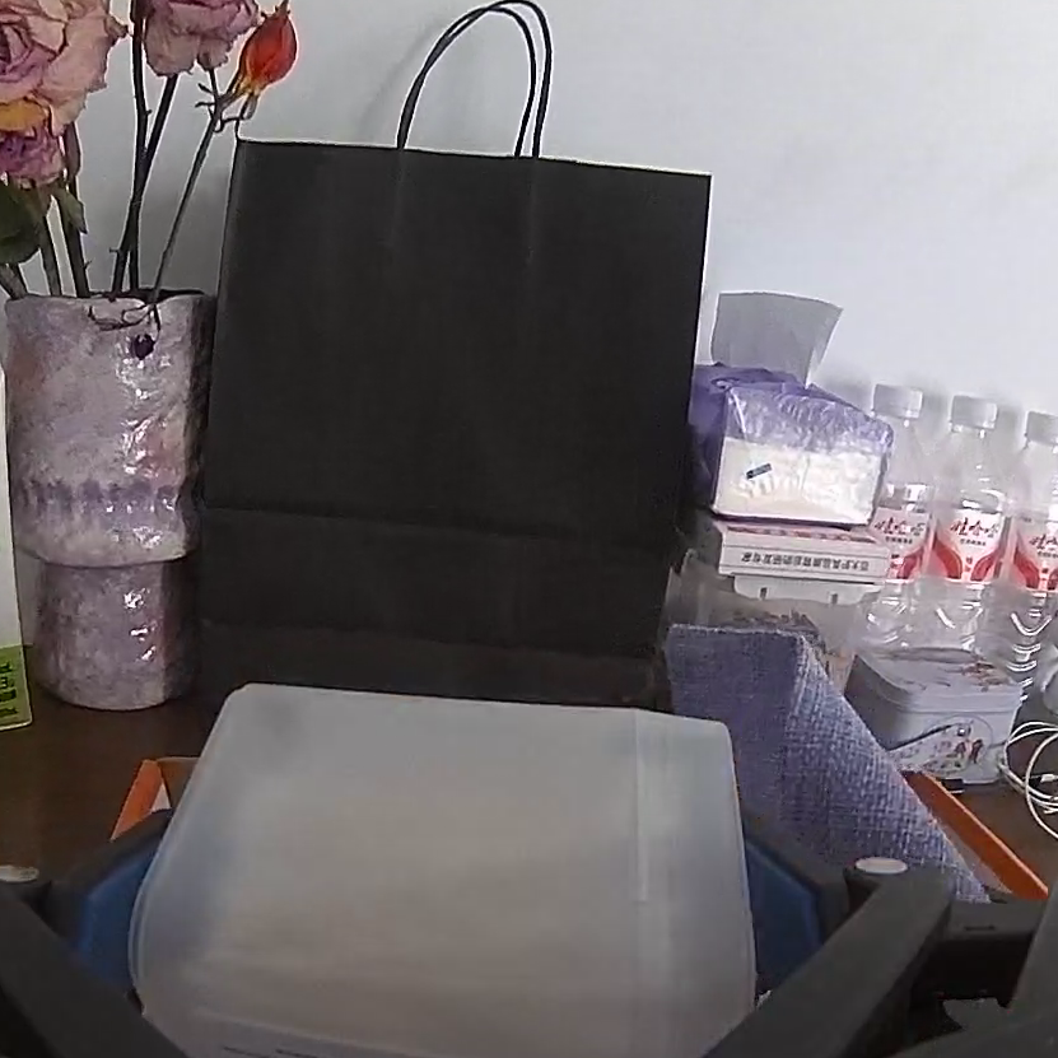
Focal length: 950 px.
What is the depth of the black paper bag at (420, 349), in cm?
49.3
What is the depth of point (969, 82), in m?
0.517
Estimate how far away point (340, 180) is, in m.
0.464
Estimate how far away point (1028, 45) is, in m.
0.505
